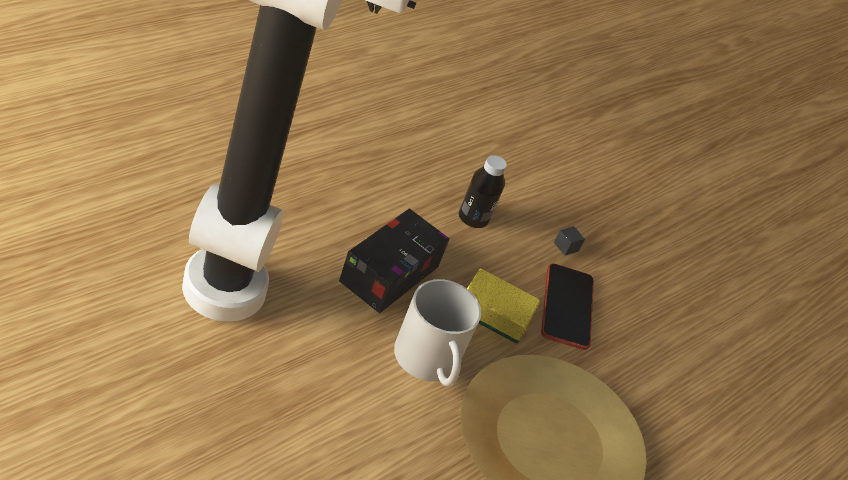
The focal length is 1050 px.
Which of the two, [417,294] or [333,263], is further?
[333,263]

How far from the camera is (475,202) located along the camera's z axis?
60.84 inches

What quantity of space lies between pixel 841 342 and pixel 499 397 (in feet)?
1.996

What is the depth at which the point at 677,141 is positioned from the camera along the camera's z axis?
1.880m

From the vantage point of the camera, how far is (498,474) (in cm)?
126.2

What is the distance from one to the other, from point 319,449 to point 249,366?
141mm

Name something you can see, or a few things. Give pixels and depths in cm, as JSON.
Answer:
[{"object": "sponge", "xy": [503, 305], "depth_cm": 142.6}, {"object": "box", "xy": [393, 260], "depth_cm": 139.7}]

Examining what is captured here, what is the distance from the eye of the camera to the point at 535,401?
4.491ft

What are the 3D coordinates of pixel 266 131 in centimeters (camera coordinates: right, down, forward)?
(-17.4, -12.0, 116.2)

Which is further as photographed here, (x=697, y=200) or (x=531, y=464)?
(x=697, y=200)

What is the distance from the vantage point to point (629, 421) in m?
1.370

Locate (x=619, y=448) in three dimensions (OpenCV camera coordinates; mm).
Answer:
(250, 267, 1343)

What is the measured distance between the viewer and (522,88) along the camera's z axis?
1.867 m

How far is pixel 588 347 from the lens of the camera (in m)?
1.460

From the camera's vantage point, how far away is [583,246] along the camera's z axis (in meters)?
1.613

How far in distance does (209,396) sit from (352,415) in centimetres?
17.3

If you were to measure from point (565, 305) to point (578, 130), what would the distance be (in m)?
0.434
